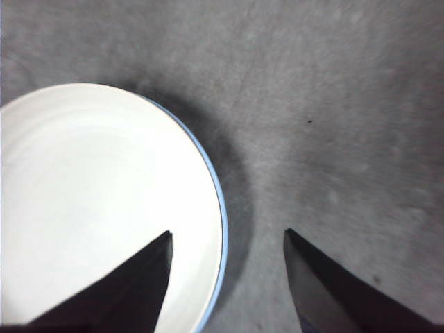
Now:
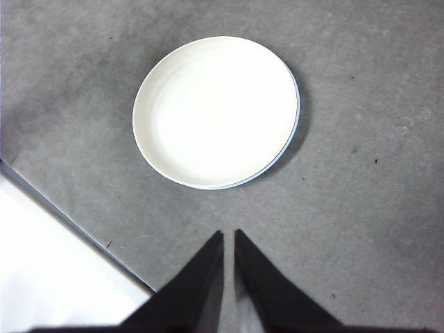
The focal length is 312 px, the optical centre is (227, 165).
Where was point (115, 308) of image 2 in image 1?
out of view
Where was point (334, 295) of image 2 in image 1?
out of view
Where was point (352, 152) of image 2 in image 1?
hidden
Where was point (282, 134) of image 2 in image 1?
[207, 263]
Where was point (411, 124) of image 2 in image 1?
[431, 205]
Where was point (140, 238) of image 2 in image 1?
out of view
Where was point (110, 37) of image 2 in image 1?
out of view
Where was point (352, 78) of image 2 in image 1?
[309, 124]
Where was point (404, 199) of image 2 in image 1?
out of view
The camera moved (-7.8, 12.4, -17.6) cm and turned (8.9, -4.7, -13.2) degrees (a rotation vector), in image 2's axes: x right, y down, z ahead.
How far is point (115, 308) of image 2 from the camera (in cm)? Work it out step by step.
Same point in image 1: out of view, so can't triangulate
Depth by eye ≈ 36.4 cm
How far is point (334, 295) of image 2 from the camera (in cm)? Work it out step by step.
Same point in image 1: out of view, so can't triangulate
Depth by eye ≈ 31.3 cm
